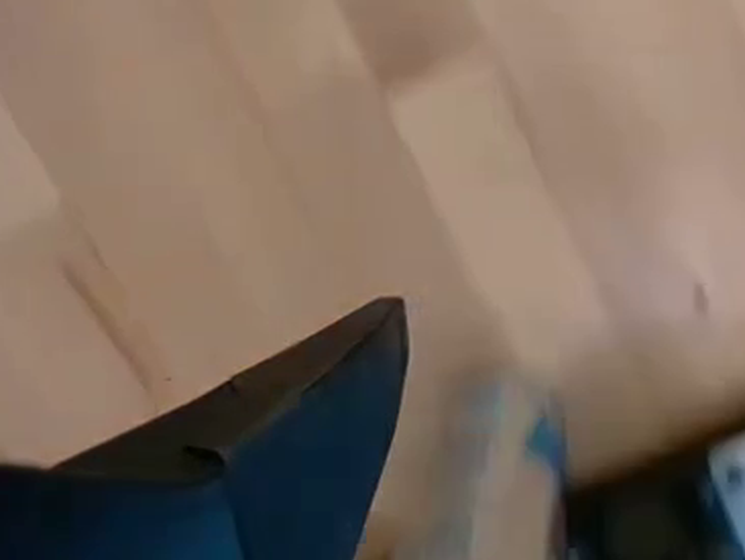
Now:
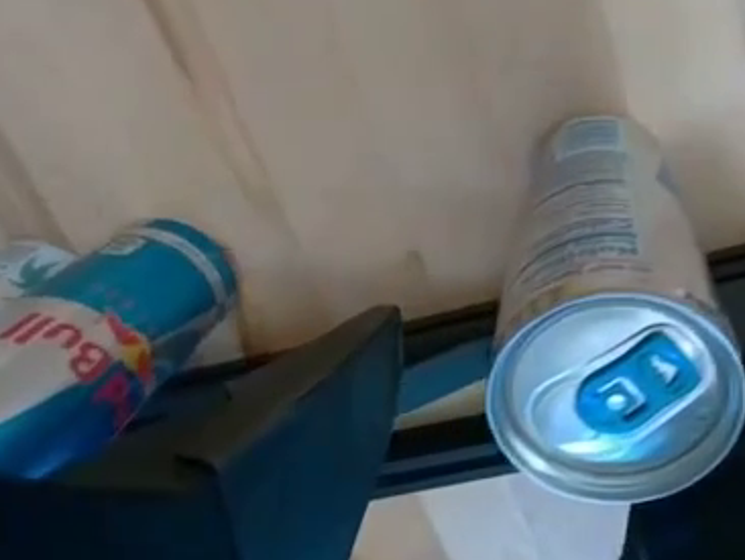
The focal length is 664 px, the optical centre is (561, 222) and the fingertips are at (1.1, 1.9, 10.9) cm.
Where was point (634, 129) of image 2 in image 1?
[516, 380]
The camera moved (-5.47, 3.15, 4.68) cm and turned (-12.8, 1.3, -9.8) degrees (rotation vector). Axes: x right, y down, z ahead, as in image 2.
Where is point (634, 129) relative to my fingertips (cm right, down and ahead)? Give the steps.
In image 1: (516, 380)
Lens distortion: small
With the camera's turn undone = (516, 380) rotated by (12.8, -1.3, 9.8) degrees = (489, 219)
Shift in x = 489 - 634 = -145 px
Pixels from centre = 489 - 561 = -72 px
Depth = (focal length * move right - pixels from centre * move ahead) / shift = (664 * (-5.47) - (-72) * 4.68) / (-145) = (-3632.08 - (-336.96)) / (-145) = -3295.12 / (-145) = 22.7 cm
Right of the camera = (x - centre x) * depth / focal length = (634 - 561) * 22.7 / 664 = 2.5 cm
Down from the camera = (y - centre y) * depth / focal length = (129 - 222) * 22.7 / 664 = -3.2 cm
From the fingertips = (right, down, depth) - fingertips = (2.5, -3.2, 22.7) - (1.1, 1.9, 10.9) = (1.4, -5.1, 11.8) cm
Between the fingers? no
